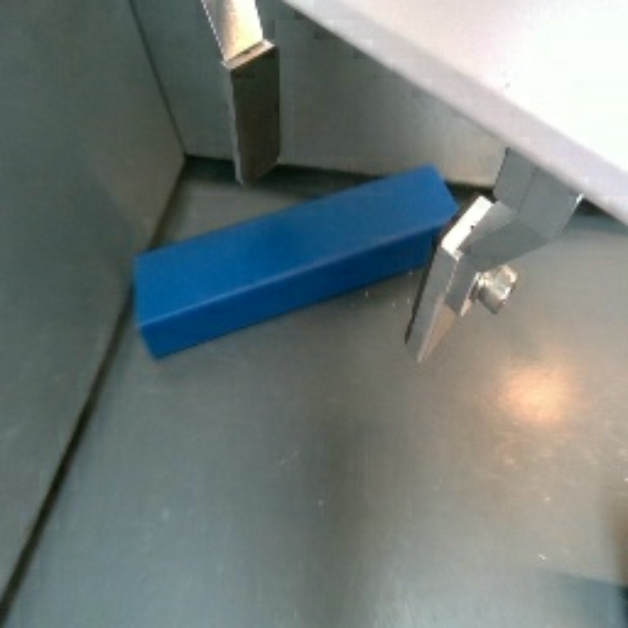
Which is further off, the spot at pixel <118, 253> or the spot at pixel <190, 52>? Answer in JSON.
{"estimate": "spot at pixel <190, 52>"}

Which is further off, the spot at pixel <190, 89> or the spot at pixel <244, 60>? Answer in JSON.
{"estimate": "spot at pixel <190, 89>"}

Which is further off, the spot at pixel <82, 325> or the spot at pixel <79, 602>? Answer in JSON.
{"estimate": "spot at pixel <82, 325>"}

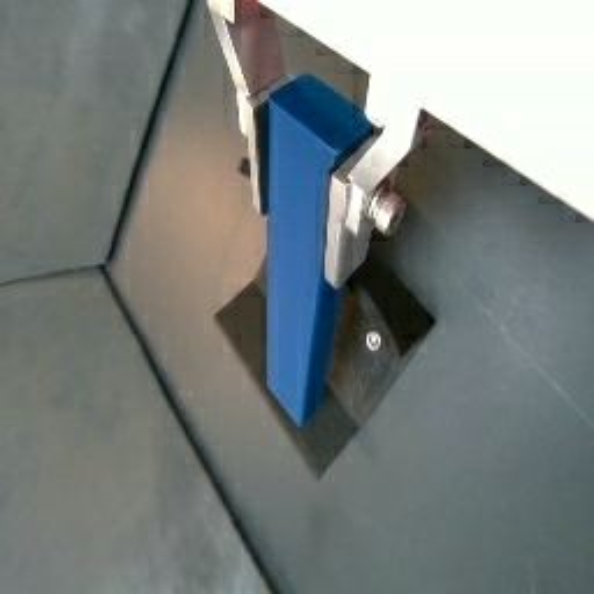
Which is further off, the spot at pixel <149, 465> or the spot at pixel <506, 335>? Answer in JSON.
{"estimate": "spot at pixel <149, 465>"}

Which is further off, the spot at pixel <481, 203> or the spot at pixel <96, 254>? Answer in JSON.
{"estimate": "spot at pixel <96, 254>"}

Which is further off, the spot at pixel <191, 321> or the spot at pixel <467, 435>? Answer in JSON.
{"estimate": "spot at pixel <191, 321>"}

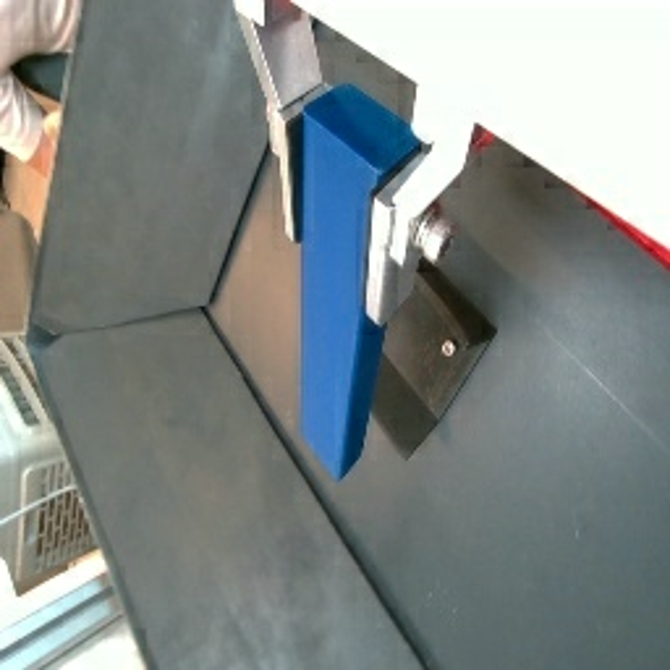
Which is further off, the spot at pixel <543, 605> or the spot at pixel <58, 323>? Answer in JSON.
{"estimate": "spot at pixel <58, 323>"}

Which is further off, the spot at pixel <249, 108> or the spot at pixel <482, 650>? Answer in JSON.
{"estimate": "spot at pixel <249, 108>"}

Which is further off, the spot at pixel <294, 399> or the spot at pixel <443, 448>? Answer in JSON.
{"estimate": "spot at pixel <294, 399>"}

